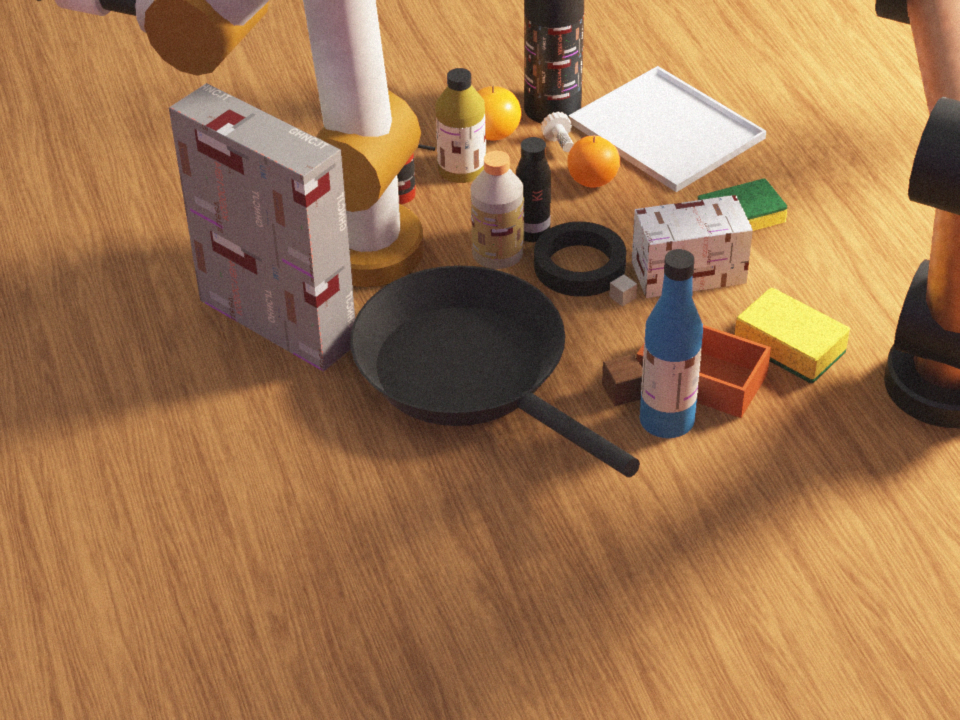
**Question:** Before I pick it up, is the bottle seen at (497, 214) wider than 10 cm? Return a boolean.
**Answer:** false

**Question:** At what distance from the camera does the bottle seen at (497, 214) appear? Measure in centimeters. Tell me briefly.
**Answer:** 214 cm.

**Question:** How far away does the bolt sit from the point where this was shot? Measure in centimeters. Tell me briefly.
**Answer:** That's 235 cm.

